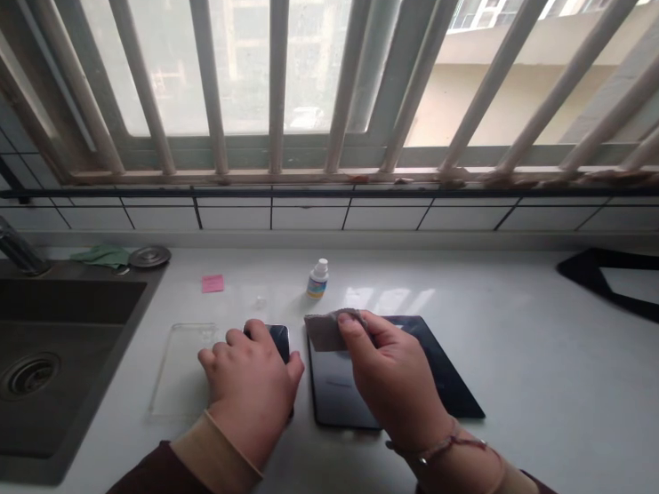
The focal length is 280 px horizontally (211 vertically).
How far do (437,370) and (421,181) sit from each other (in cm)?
38.5

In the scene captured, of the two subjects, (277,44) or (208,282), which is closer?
(277,44)

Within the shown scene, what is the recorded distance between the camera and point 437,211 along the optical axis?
0.644 metres

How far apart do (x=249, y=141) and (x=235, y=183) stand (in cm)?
10.2

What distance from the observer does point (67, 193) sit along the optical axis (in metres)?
0.434

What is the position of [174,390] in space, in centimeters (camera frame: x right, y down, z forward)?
(-19.3, 24.0, 34.5)

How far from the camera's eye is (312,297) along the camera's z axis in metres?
0.520

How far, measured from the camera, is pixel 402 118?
0.468 metres

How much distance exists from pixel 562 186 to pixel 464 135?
22.6cm

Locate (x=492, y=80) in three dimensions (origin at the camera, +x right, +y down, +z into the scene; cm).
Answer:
(21.9, -31.3, 44.8)

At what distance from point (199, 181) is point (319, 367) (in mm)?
442

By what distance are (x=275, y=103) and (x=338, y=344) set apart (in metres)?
0.447

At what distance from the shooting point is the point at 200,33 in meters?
0.308

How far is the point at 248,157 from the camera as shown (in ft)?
1.548

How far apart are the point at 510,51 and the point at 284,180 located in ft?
1.220

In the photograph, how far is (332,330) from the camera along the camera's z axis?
34.5 cm

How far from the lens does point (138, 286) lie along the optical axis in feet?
1.593

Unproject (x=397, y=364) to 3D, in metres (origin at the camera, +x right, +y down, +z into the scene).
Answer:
(0.054, 0.139, 0.302)

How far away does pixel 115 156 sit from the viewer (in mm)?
417
